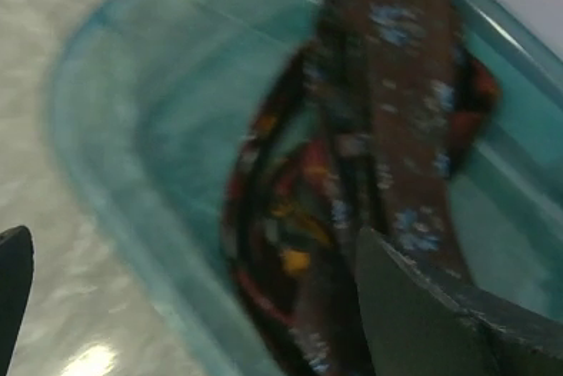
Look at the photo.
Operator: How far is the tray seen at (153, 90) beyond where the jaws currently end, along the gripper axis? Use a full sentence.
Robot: Looking down the gripper's axis, the fingertips are behind the tray seen at (153, 90) by 22.8cm.
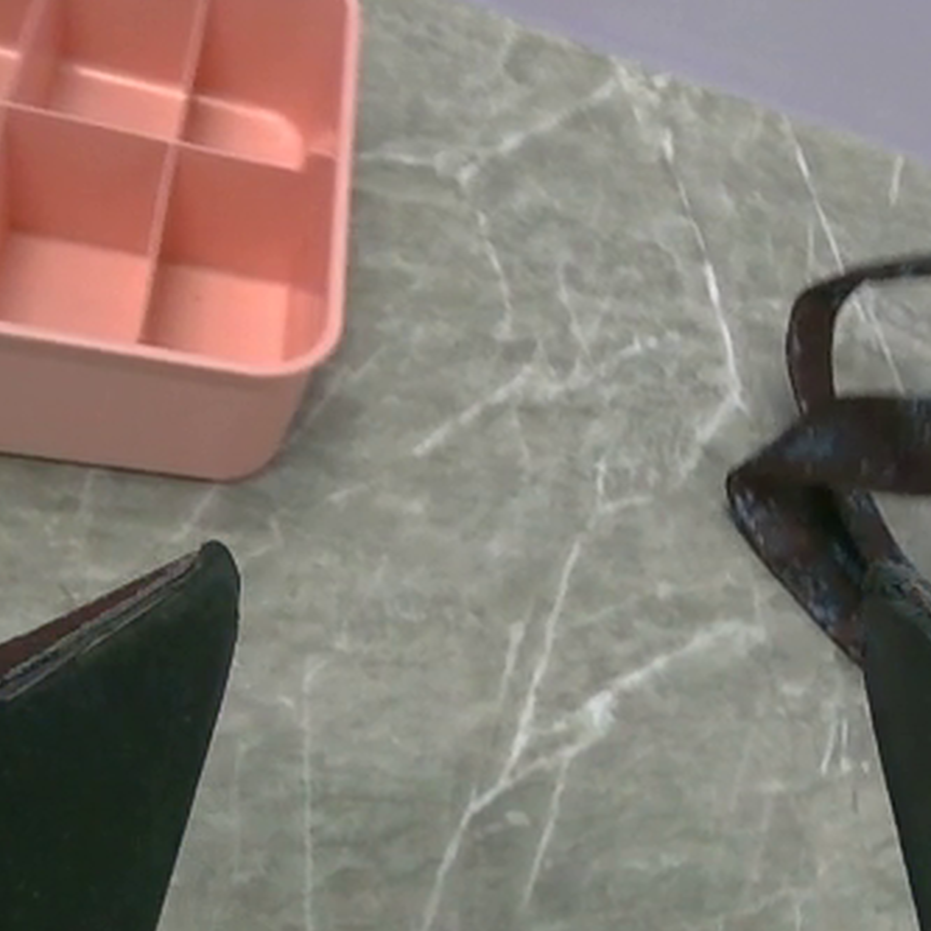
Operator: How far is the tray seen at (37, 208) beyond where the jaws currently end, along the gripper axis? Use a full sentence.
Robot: Looking down the gripper's axis, the fingertips are behind the tray seen at (37, 208) by 26.6cm.
